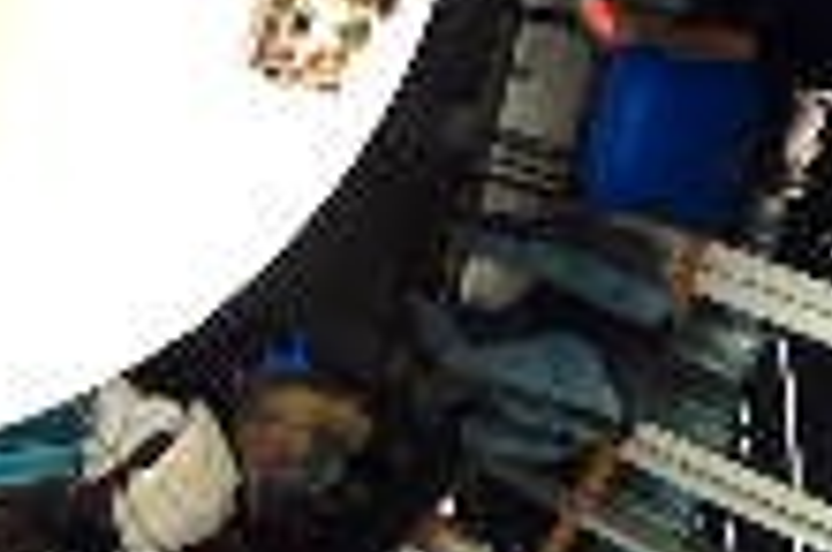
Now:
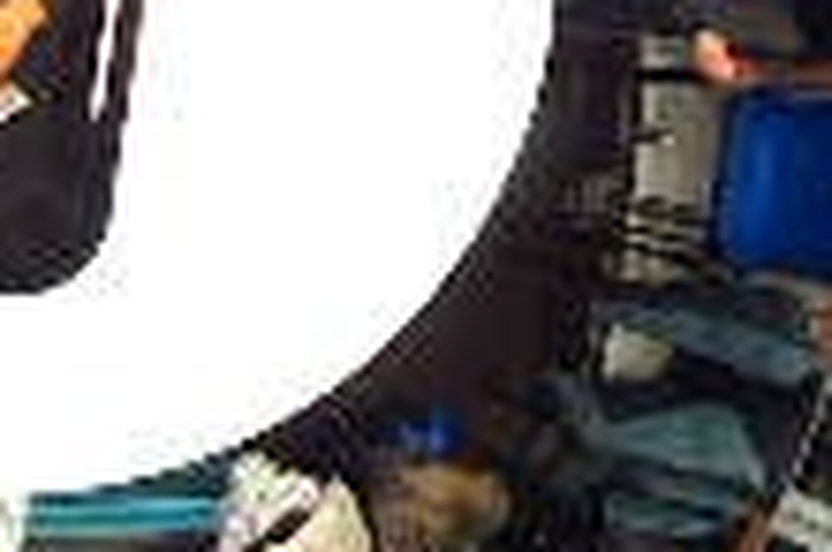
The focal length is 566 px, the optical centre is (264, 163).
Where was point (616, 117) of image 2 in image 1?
[488, 50]
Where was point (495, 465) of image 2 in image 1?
[356, 389]
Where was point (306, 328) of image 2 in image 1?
[170, 264]
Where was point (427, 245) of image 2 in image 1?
[305, 173]
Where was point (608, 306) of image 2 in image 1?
[468, 234]
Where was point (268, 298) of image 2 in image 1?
[128, 231]
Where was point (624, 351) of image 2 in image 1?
[481, 278]
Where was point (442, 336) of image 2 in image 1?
[311, 263]
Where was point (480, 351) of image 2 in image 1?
[342, 272]
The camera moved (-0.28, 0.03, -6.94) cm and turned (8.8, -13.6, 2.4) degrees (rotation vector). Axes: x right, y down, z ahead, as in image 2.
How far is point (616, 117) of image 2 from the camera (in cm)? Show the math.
In image 1: (488, 50)
Lens distortion: too large to triangulate
Depth by eye ≈ 215.3 cm
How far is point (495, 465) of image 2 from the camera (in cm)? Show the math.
In image 1: (356, 389)
Lens distortion: too large to triangulate
Depth by eye ≈ 121.1 cm
